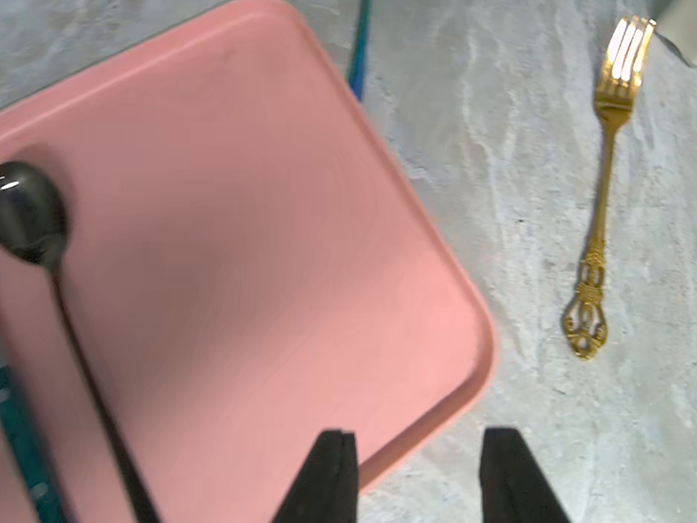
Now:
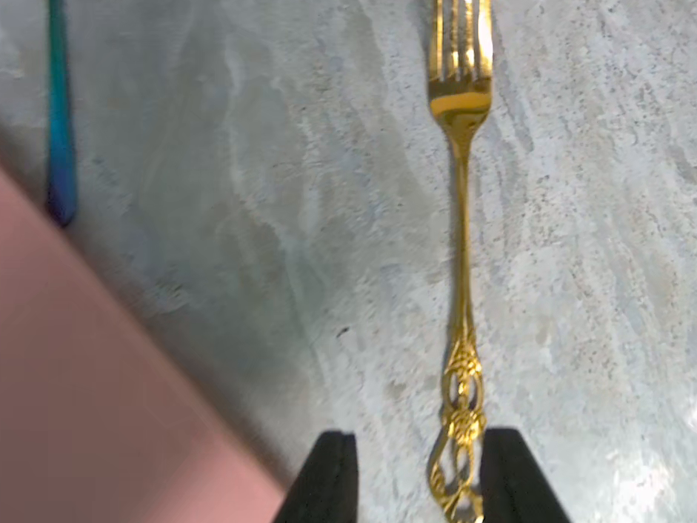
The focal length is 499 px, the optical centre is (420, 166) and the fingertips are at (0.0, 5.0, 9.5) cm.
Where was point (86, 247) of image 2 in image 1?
[366, 126]
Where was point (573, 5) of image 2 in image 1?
[690, 71]
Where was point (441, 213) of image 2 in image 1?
[591, 169]
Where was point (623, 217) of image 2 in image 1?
out of view
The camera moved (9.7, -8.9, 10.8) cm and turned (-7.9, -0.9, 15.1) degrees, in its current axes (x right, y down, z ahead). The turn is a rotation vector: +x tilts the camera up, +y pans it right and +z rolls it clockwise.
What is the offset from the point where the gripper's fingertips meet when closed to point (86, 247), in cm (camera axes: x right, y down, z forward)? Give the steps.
Match in image 1: (366, 126)
Lens distortion: small
Without the rotation = (366, 126) rotated by (7.9, 0.9, -15.1) degrees = (355, 71)
Disparity in x = 355 − 86 = 269 px
Pixels from centre = 355 − 420 = -65 px
Depth = (focal length × move right − pixels from centre × move ahead) ÷ disparity = (499 × 9.7 − (-65) × 10.8) ÷ 269 = (4840.3 − (-702)) ÷ 269 = 5542.3 ÷ 269 = 20.6 cm
Right of the camera ≈ -13.8 cm
Down from the camera ≈ 3.1 cm
Offset = (right, down, depth) − fingertips = (-13.8, 3.1, 20.6) − (0.0, 5.0, 9.5) = (-13.8, -1.9, 11.1) cm
Is that point where the fingertips would close? no
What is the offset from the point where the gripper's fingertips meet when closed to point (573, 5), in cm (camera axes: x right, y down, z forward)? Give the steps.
Match in image 1: (690, 71)
Lens distortion: small
Without the rotation = (690, 71) rotated by (7.9, 0.9, -15.1) degrees = (668, -76)
Disparity in x = 668 − 573 = 95 px
Pixels from centre = 668 − 420 = 248 px
Depth = (focal length × move right − pixels from centre × move ahead) ÷ disparity = (499 × 9.7 − 248 × 10.8) ÷ 95 = (4840.3 − 2678.4) ÷ 95 = 2161.9 ÷ 95 = 22.8 cm
Right of the camera ≈ 7.0 cm
Down from the camera ≈ -6.9 cm
Offset = (right, down, depth) − fingertips = (7.0, -6.9, 22.8) − (0.0, 5.0, 9.5) = (7.0, -11.9, 13.3) cm
Is that point where the fingertips would close? no
